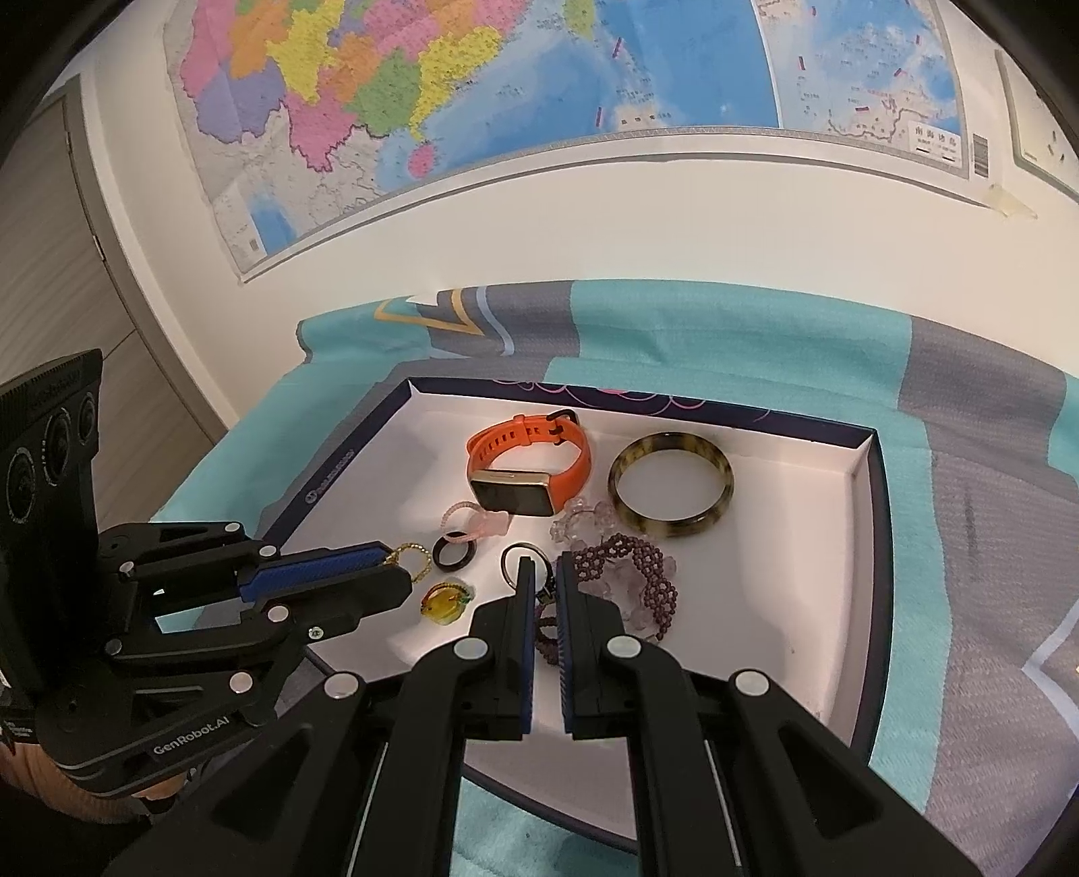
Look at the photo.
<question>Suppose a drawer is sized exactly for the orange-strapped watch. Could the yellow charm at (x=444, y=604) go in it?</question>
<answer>yes</answer>
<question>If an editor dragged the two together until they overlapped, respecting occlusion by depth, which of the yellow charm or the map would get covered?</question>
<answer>the map</answer>
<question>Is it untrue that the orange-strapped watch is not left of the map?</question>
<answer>no</answer>
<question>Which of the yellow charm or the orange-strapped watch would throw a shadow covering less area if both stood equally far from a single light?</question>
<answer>the yellow charm</answer>
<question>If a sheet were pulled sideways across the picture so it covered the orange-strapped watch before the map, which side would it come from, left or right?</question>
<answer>right</answer>
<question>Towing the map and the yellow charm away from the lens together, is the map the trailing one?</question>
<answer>no</answer>
